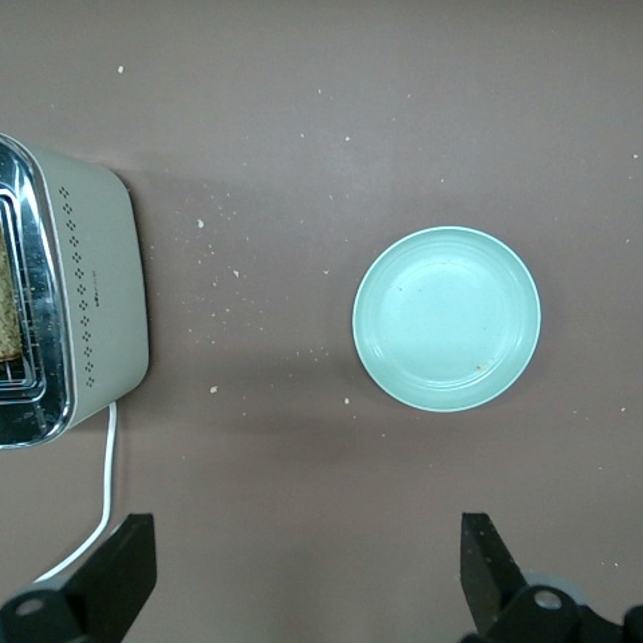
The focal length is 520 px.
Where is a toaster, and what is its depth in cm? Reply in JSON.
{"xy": [62, 210], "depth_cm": 41.0}
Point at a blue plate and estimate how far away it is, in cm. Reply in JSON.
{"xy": [446, 314], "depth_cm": 56.2}
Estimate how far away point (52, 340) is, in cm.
40.1
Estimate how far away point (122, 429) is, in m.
0.595
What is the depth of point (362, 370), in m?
0.580
